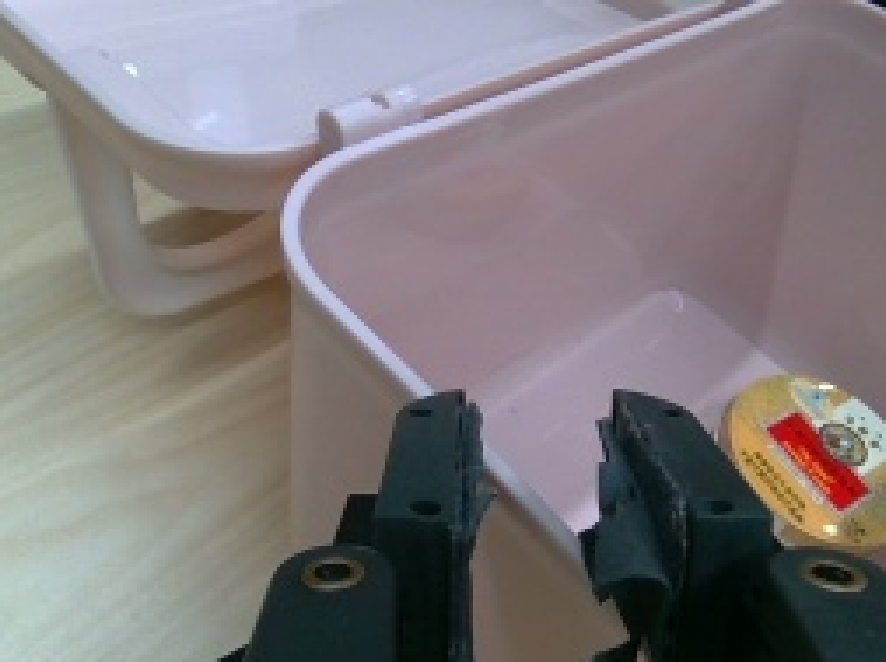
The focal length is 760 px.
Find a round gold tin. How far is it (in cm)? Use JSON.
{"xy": [814, 446], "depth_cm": 26.1}
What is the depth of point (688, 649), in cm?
7.9
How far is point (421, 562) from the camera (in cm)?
7.8
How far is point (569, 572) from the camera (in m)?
0.098
